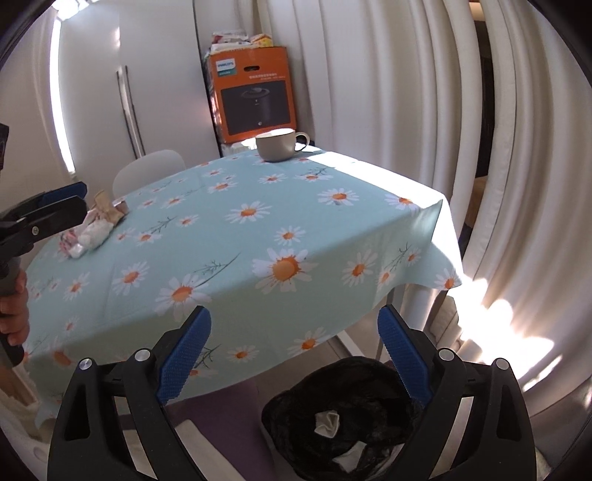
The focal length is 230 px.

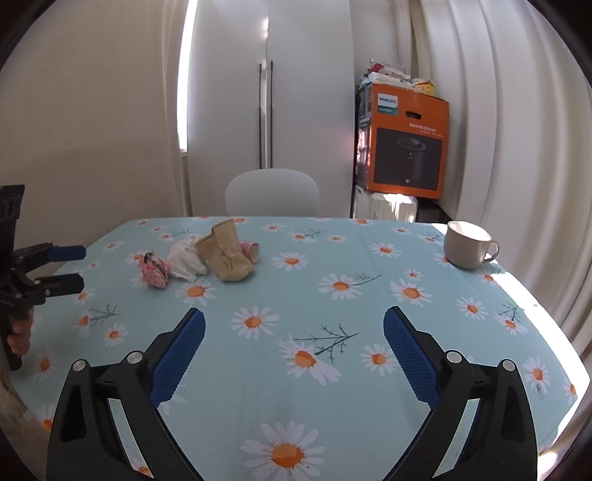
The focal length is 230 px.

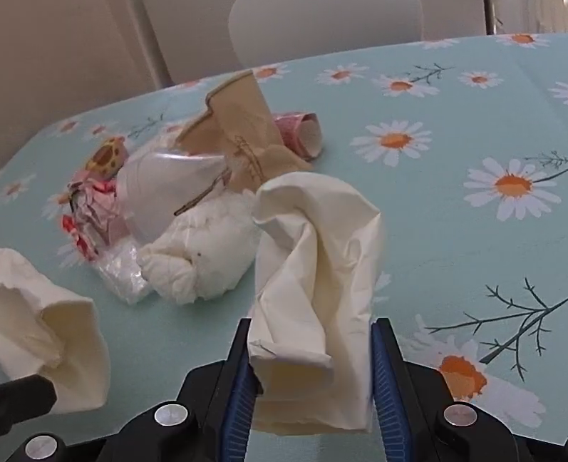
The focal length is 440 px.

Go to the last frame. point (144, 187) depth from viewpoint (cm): 23.9
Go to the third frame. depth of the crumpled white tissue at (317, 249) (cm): 13.6
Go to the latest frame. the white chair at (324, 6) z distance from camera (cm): 79.6
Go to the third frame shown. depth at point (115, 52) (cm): 82.8
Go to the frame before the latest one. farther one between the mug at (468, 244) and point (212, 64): point (212, 64)
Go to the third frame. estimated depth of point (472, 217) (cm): 23.5
